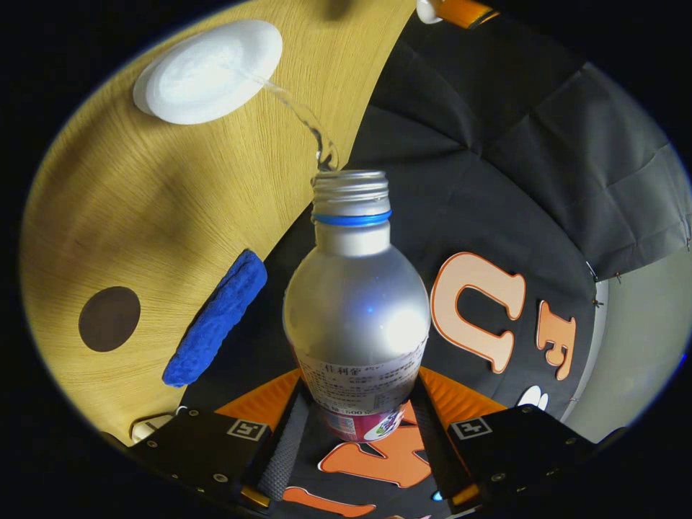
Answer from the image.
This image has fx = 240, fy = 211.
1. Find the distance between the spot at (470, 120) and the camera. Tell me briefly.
460 millimetres.
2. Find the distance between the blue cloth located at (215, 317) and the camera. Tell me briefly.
317 millimetres.
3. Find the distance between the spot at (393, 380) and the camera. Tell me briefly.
76 millimetres.
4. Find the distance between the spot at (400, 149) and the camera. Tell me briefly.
533 millimetres.
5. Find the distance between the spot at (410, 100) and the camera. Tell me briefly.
471 millimetres.
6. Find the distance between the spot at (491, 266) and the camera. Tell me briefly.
495 millimetres.
